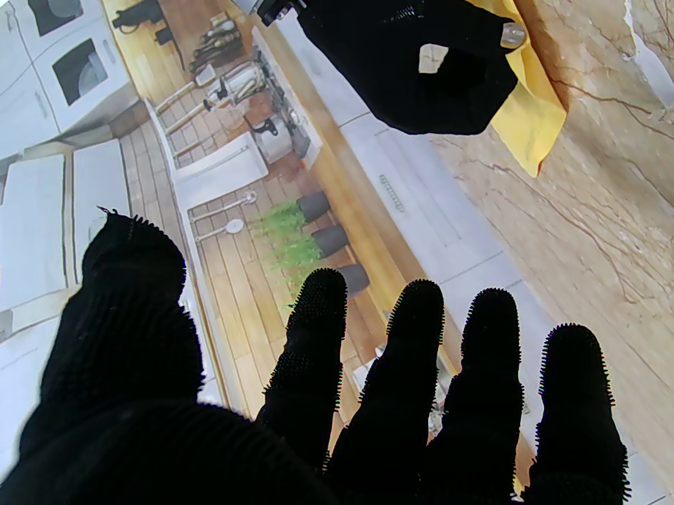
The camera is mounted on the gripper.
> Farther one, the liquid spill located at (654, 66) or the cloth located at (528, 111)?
the cloth
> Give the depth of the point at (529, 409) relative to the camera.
46.2 cm
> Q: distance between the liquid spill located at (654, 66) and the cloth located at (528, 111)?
12.5 cm
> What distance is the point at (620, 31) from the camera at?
18.6 cm
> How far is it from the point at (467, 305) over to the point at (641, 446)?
25.1 cm
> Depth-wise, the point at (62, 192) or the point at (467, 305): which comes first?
the point at (467, 305)
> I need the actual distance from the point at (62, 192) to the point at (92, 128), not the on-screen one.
17.5 cm
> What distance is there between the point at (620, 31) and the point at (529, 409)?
42.8 cm
